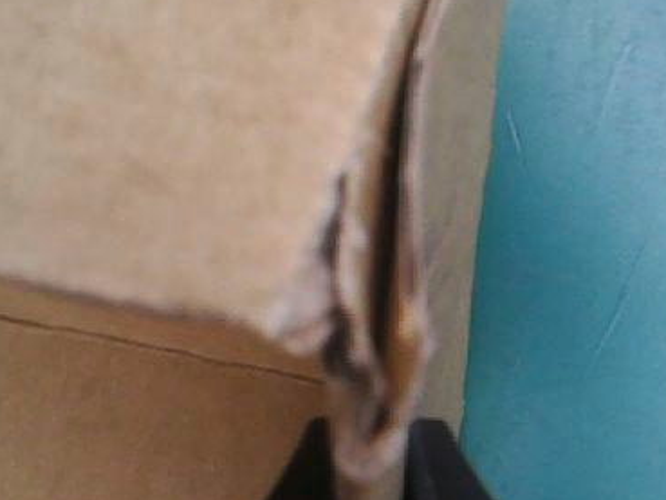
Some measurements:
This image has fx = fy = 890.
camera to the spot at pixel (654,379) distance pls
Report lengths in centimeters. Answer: about 23.6 cm
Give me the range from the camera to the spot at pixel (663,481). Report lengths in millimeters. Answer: about 238 mm
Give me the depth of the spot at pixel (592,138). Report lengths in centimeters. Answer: about 23.4 cm
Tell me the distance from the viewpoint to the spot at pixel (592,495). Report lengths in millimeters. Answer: about 243 mm
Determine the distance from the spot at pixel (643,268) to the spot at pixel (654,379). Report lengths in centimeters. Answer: about 3.0 cm
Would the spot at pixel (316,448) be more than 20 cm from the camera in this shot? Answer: no
